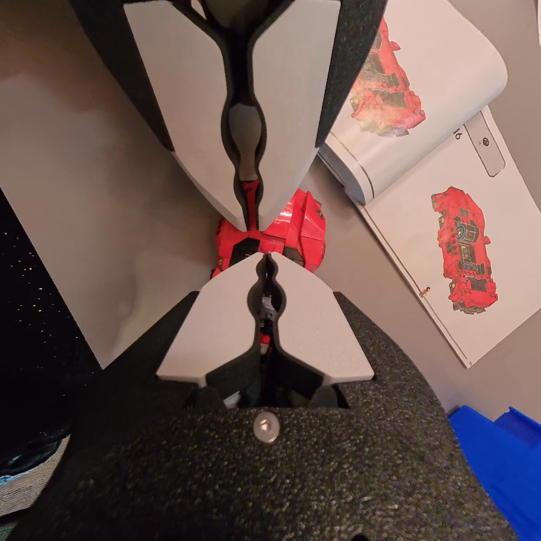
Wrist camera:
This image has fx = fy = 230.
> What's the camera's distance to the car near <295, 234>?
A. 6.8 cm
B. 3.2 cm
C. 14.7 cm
C
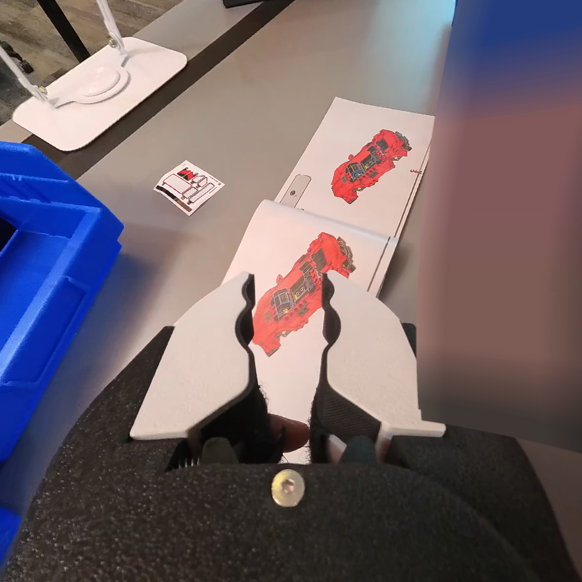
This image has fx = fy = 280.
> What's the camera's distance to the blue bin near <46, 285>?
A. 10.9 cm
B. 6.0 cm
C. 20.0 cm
C
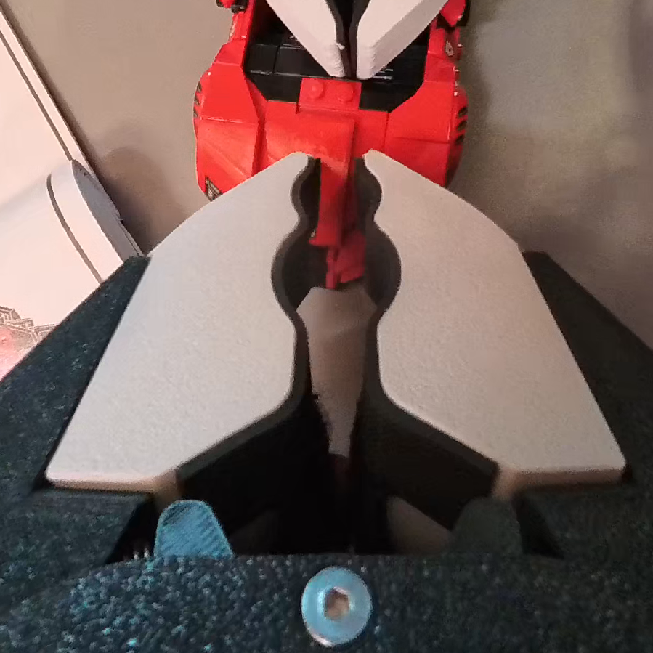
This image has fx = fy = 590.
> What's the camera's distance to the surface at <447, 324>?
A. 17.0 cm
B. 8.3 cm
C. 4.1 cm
B
